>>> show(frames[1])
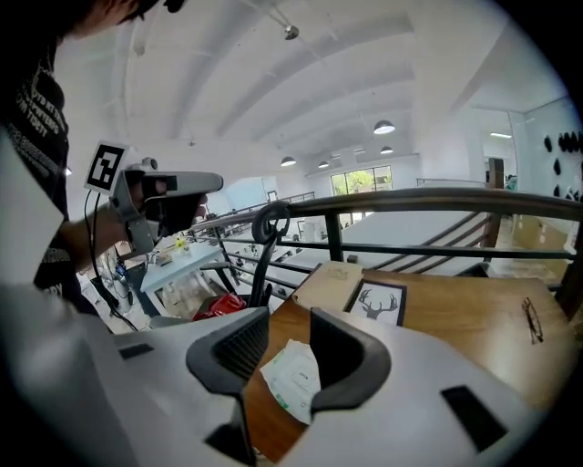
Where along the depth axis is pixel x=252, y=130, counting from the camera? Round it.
12 ft
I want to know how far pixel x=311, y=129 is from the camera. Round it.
13 ft
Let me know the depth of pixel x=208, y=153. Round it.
13 ft
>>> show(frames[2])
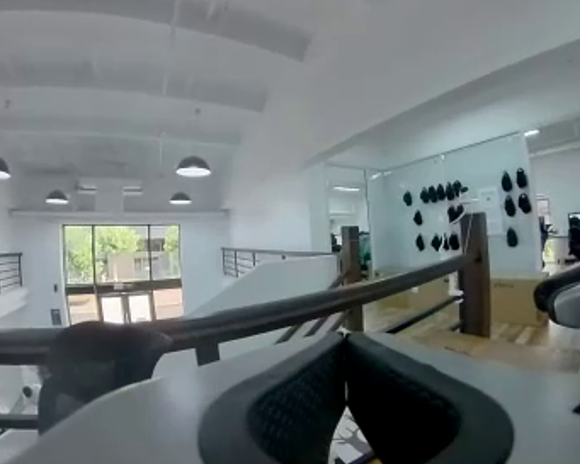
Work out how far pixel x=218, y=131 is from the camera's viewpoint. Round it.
17 ft
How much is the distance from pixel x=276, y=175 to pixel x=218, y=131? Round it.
6 ft
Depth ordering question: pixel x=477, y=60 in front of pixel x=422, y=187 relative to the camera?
yes
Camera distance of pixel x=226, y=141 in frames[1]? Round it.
13 ft
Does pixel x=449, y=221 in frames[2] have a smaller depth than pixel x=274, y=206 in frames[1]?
no
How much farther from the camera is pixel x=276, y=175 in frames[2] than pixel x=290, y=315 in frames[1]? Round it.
13 ft
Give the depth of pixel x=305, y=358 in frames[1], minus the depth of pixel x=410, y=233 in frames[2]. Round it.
-12 ft
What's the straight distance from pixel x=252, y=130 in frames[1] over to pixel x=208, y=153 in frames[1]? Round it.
6 ft
